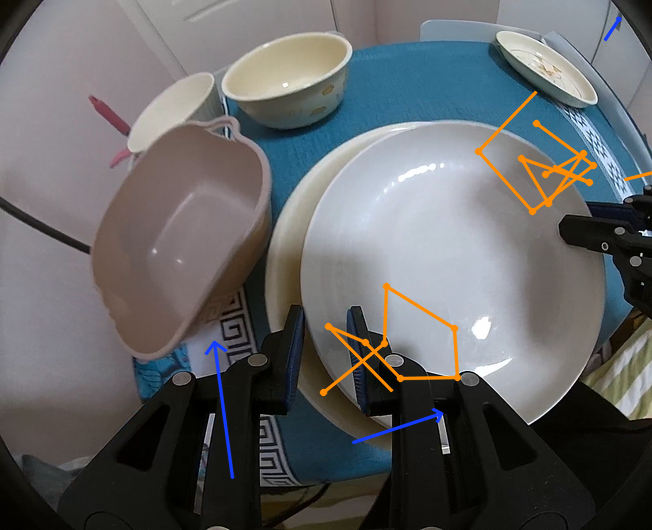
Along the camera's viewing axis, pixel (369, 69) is 23 centimetres out.
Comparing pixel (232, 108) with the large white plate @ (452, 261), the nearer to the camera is the large white plate @ (452, 261).
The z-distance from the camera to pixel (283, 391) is 7 centimetres.
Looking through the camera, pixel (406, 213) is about 14 centimetres away.
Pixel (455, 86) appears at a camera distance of 20 centimetres.
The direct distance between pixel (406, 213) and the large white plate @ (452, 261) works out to 4 centimetres.
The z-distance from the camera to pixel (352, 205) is 14 centimetres.
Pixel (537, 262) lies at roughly 12 centimetres from the camera.
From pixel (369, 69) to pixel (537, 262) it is 26 centimetres.
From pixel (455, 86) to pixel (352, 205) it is 21 centimetres.
